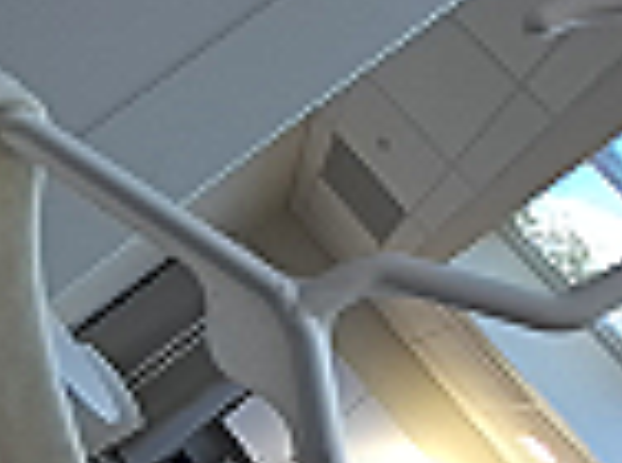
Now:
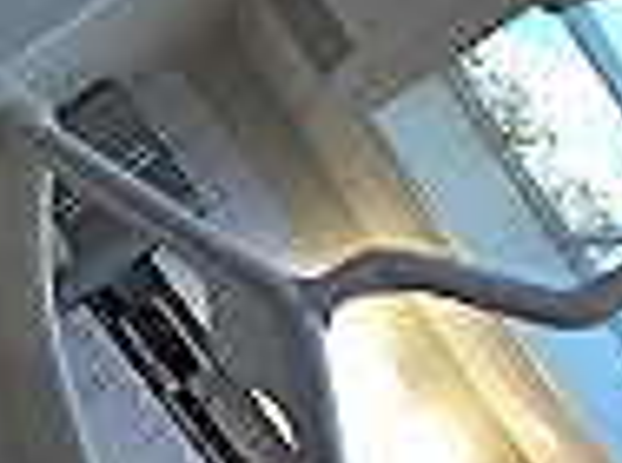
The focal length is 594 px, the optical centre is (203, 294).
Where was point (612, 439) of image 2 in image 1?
out of view
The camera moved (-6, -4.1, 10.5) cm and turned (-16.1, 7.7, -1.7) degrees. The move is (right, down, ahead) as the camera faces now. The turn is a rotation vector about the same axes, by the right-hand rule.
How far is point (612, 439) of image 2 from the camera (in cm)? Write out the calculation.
In image 1: out of view, so can't triangulate
Depth ≈ 358.7 cm
